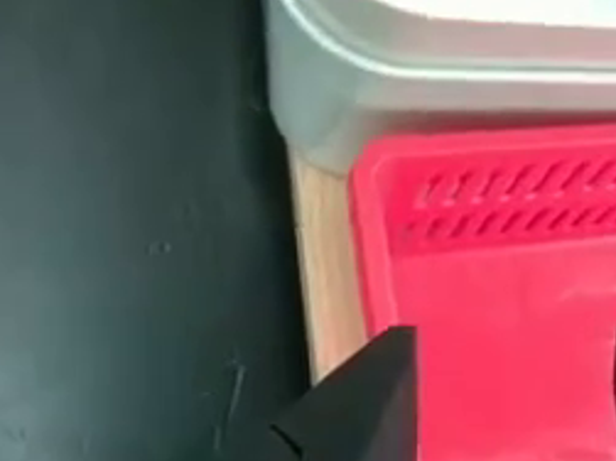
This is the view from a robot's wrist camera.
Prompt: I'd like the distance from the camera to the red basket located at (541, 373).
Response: 22.2 cm

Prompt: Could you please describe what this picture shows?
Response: A blurry close-up shows a bright pinkish-red plastic basket with slanted slots beside a pale grey container with a rounded corner, both on a light wooden surface next to a dark area, with a black gripper part at the bottom.

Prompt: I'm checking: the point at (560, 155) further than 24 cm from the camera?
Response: no

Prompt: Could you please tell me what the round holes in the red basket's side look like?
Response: They're slanted slots, not round holes.

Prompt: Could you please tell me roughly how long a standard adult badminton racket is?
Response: About 67 centimetres.

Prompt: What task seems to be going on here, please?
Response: The gripper seems to be near a red basket, perhaps to pick something up or put it down, but the exact task isn't clear.

